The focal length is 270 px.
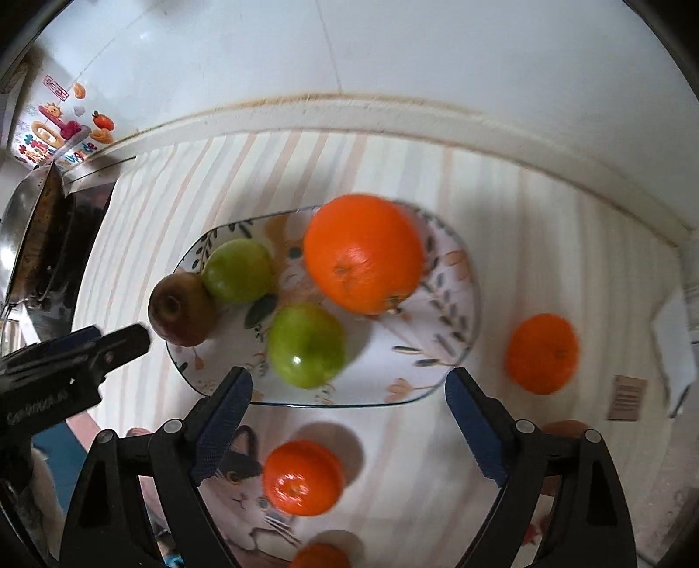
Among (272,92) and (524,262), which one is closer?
(524,262)

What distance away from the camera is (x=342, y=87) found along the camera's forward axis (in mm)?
212

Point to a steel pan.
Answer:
[30, 245]

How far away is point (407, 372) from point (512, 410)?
0.334 ft

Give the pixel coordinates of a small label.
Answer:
(627,398)

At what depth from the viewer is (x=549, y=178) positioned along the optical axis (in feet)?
0.698

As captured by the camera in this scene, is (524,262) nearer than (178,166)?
Yes

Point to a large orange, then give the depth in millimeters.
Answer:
(362,254), 146 millimeters

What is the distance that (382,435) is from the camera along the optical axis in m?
0.193

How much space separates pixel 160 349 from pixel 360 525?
0.886 ft

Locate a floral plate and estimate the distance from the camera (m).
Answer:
(454, 280), 0.191 m

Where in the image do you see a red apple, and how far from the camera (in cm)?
[181, 308], 17.8 cm

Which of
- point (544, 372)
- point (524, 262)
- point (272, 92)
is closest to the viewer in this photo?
point (544, 372)

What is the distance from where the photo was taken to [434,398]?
19.3cm

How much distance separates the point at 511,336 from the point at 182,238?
1.150ft

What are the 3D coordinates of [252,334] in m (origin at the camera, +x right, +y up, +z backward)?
(-0.081, -0.033, -0.221)

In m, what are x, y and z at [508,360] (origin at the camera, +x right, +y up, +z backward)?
(0.123, -0.049, -0.177)

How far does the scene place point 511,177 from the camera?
22.0 centimetres

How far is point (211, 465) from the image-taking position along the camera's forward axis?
0.067 metres

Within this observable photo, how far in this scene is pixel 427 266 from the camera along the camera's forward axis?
0.675ft

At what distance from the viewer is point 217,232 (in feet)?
0.743

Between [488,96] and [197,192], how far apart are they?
1.104ft
